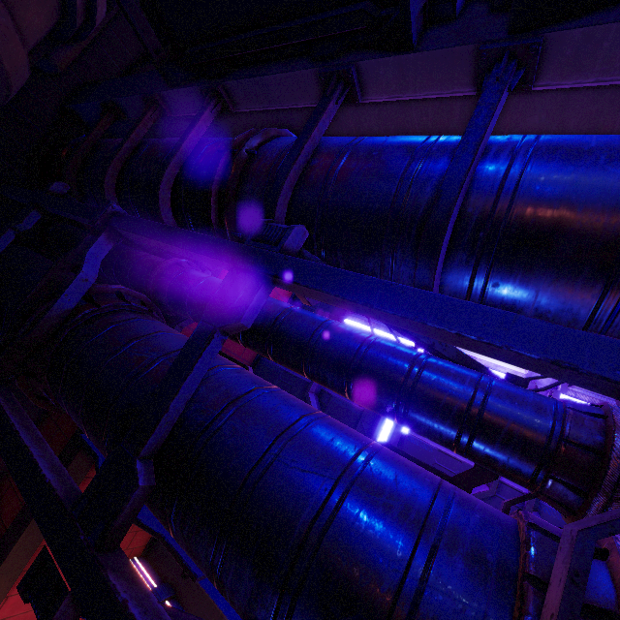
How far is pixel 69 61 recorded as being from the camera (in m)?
6.20

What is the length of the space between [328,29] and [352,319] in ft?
24.0

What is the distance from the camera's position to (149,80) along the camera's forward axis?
5.18 metres

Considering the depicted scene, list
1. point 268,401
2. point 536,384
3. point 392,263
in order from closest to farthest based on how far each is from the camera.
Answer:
point 268,401, point 392,263, point 536,384

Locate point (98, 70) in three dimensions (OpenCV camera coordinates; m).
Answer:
(-4.94, -5.60, 7.23)

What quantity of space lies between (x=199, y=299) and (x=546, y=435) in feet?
12.1

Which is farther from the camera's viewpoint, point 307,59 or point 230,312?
point 307,59

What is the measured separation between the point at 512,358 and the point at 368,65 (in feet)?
9.64

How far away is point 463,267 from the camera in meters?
2.28

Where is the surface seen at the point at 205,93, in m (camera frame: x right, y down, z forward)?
(-1.41, -2.93, 4.20)

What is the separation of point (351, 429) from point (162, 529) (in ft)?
14.9

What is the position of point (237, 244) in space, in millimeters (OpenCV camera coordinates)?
(-596, -540, 2559)

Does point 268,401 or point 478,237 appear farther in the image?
point 268,401

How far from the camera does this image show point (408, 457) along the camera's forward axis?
313cm

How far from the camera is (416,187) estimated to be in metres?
2.42

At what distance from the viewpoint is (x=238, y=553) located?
178 cm

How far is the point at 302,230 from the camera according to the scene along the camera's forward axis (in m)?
2.50

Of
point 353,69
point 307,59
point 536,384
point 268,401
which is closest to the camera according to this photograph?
point 268,401

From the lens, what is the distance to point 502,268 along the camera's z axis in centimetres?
213

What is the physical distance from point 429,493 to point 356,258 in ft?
6.12

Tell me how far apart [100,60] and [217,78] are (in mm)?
5580

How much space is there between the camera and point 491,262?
85.1 inches

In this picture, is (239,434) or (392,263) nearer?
(239,434)
